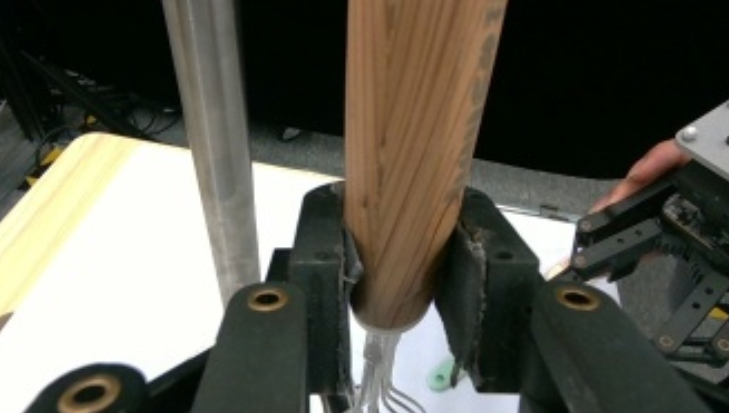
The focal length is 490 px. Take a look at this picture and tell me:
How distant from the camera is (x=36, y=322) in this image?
1.240ft

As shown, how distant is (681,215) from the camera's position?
0.24 metres

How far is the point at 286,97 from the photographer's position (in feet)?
4.10

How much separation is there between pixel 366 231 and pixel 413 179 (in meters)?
0.01

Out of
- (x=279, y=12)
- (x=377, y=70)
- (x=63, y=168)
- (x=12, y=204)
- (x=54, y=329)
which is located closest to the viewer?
(x=377, y=70)

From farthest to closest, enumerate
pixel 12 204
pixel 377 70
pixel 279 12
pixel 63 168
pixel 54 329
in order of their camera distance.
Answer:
pixel 12 204 > pixel 279 12 > pixel 63 168 > pixel 54 329 > pixel 377 70

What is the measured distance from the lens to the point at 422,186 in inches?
3.16

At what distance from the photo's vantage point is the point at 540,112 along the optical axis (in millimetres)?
1197

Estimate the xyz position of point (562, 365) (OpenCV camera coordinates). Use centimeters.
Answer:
(2.5, 2.0, 6.1)

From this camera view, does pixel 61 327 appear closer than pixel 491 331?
No

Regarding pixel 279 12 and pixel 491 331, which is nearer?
pixel 491 331

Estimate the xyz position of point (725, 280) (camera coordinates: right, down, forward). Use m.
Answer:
(0.167, 0.034, 0.228)

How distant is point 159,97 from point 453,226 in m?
1.41

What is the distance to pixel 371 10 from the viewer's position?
0.07 m

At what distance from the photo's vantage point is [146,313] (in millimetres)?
395

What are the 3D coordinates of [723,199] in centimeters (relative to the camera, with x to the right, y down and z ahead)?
(16.2, -0.3, 22.1)

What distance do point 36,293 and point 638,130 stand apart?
127.8 centimetres

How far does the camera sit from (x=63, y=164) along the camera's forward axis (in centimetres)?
51.6

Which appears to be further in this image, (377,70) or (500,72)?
(500,72)

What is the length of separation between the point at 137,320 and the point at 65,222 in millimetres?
150

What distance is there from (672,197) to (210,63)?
235 mm

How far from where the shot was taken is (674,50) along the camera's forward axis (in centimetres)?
103.8

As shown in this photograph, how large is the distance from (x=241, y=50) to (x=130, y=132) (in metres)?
1.38
